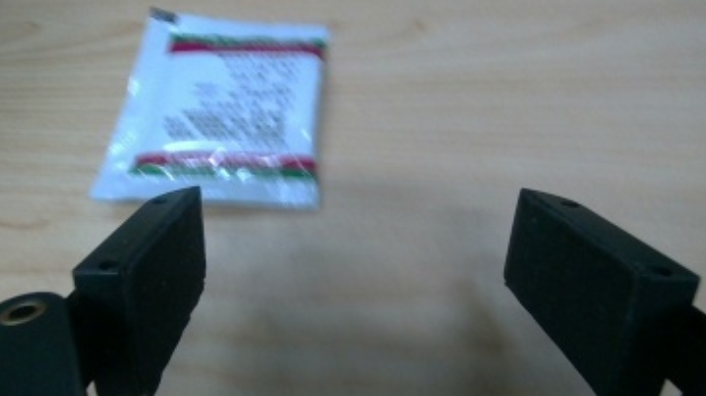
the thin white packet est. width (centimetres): 6.9
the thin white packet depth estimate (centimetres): 13.9
